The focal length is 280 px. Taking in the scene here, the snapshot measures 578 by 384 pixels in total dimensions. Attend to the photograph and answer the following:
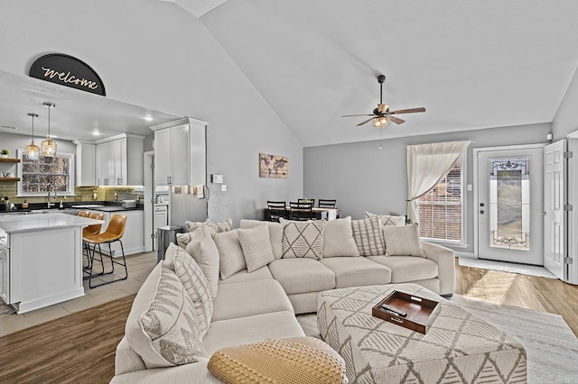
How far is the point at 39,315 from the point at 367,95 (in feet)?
17.7

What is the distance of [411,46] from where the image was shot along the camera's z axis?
12.7 ft

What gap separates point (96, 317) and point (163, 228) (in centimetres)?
166

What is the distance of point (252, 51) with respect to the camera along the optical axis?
4.77 metres

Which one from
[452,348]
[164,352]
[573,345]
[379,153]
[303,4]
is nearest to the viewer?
[164,352]

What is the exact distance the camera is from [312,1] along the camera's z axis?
3660mm

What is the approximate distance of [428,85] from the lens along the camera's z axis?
14.6 feet

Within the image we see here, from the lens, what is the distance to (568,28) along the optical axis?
3225 millimetres

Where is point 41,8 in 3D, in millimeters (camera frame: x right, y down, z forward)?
(-2466, -1828, 2824)

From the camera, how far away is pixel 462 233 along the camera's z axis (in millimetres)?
5406

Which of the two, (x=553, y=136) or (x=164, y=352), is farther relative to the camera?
(x=553, y=136)

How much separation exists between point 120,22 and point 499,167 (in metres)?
6.21

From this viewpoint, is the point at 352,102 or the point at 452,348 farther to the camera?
the point at 352,102

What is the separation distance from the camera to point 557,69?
3768 mm

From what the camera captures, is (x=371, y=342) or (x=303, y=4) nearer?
(x=371, y=342)

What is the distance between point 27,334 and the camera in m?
2.58

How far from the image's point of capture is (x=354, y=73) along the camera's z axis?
4.59 meters

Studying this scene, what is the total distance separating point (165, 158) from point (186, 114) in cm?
89

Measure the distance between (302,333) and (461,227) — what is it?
4.90 m

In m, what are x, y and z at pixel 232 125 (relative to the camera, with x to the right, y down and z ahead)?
(-1.03, -1.21, 5.18)

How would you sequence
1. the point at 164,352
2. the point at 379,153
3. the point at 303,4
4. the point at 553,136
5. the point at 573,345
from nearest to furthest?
the point at 164,352 < the point at 573,345 < the point at 303,4 < the point at 553,136 < the point at 379,153

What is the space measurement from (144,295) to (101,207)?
5.26m

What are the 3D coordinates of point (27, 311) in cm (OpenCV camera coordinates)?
(-278, 127, 302)
